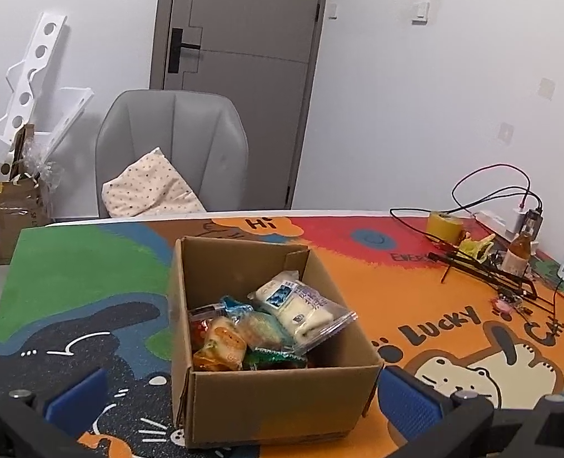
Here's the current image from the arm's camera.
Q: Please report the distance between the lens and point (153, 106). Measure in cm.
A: 125.3 centimeters.
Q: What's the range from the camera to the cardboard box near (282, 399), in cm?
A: 29.9 centimeters.
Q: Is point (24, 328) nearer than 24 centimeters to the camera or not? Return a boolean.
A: False
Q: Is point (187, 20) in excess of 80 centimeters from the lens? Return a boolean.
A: True
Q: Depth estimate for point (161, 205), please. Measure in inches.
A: 48.0 inches.
